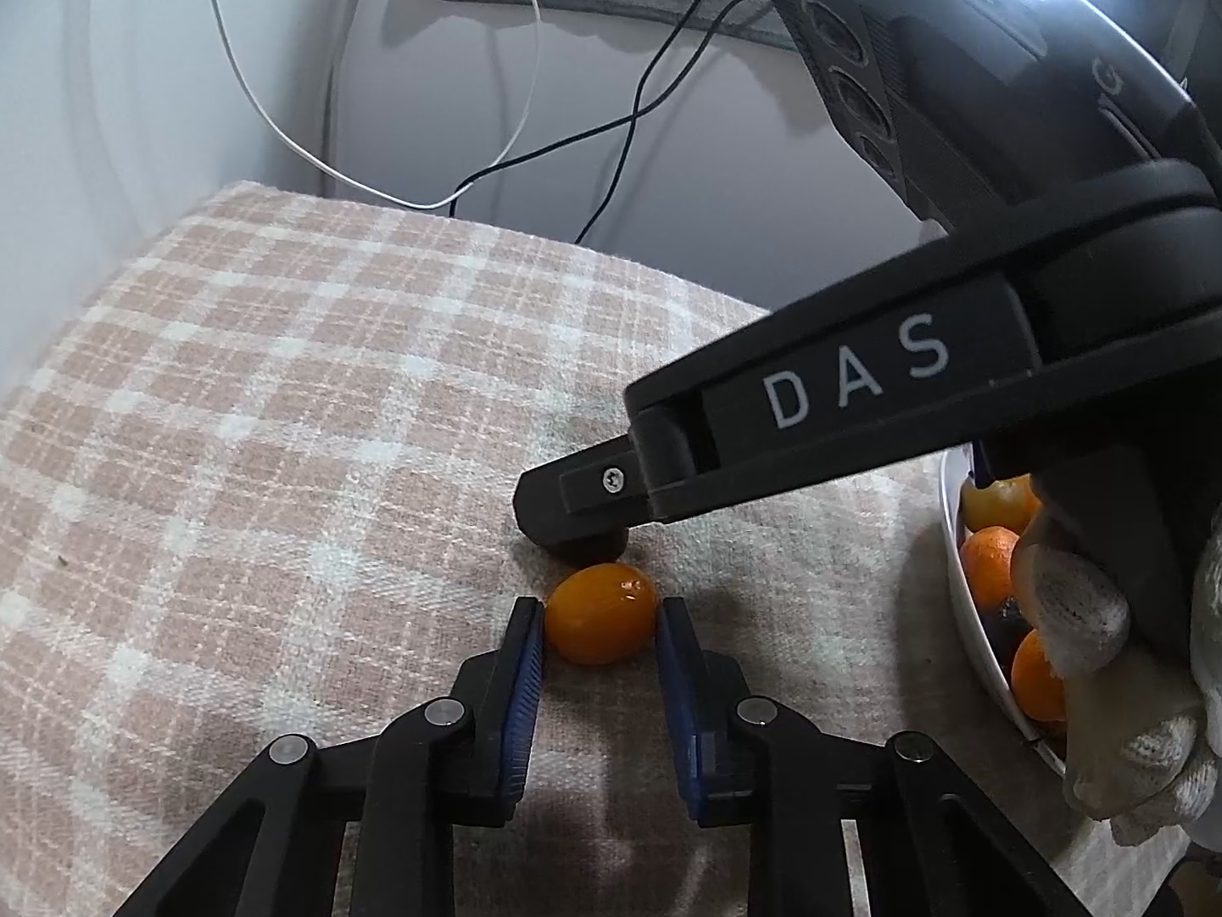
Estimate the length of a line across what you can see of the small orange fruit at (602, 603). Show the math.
Actual span ~ 2.5 cm
Endpoints: (602, 563), (602, 666)
Apparent span = 666 - 563 = 103 px
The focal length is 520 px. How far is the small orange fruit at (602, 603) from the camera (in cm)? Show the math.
Depth = focal length * actual span / apparent span = 520 * 2.5 / 103 = 12.6 cm
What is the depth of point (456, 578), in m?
0.13
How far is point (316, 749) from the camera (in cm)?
6.6
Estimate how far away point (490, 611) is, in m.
0.12
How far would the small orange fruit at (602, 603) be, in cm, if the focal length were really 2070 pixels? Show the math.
Depth = focal length * actual span / apparent span = 2070 * 2.5 / 103 = 50.2 cm
